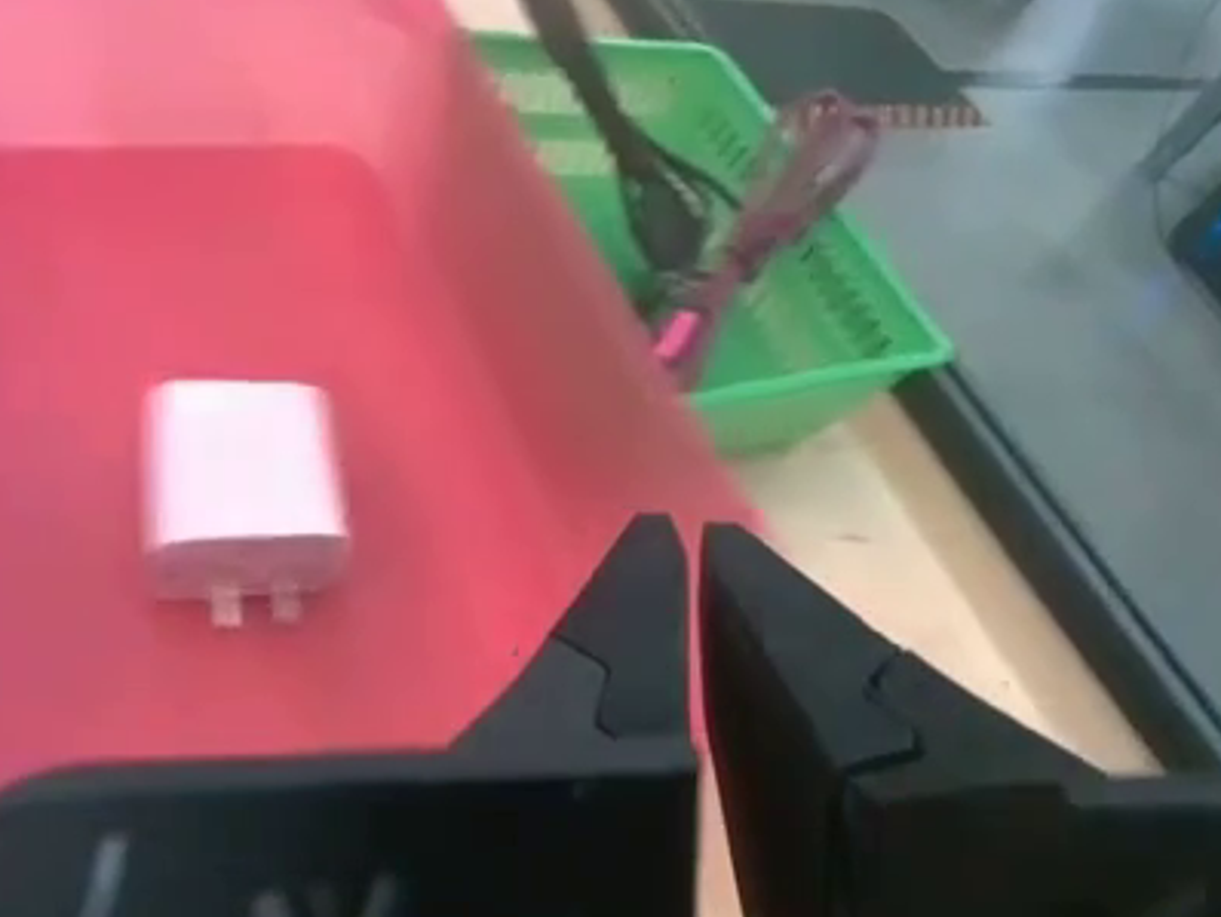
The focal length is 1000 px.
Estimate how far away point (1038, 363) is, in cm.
209.1
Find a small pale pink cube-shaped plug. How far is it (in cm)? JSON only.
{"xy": [243, 498], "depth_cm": 21.9}
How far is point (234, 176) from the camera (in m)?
0.319
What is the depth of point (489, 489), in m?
0.283
